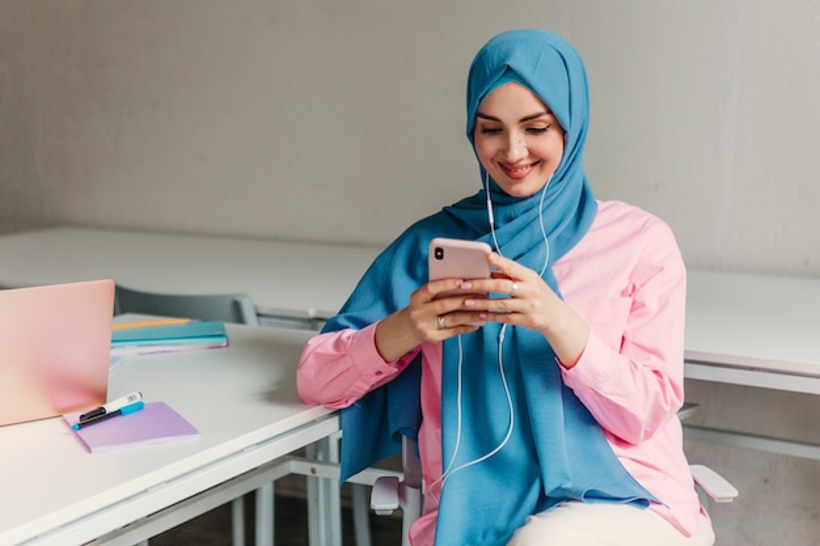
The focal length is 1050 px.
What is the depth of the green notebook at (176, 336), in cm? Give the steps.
Opposite edges: (111, 339), (227, 335)
Actual size across the line of sight ≈ 22.5 cm
Size in the image = √((227 - 111)² + (339 - 335)²) = 116 px
Depth = focal length · actual size / size in the image = 1050 · 22.5 / 116 = 203.7 cm
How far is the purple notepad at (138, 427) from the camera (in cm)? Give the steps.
Opposite edges: (63, 417), (197, 434)
Actual size across the line of sight ≈ 19.6 cm
Size in the image = √((197 - 63)² + (434 - 417)²) = 135 px
Depth = focal length · actual size / size in the image = 1050 · 19.6 / 135 = 152.4 cm
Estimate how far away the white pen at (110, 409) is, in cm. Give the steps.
Opposite edges: (78, 420), (142, 394)
Actual size across the line of sight ≈ 10.5 cm
Size in the image = √((142 - 78)² + (420 - 394)²) = 69 px
Depth = focal length · actual size / size in the image = 1050 · 10.5 / 69 = 159.8 cm
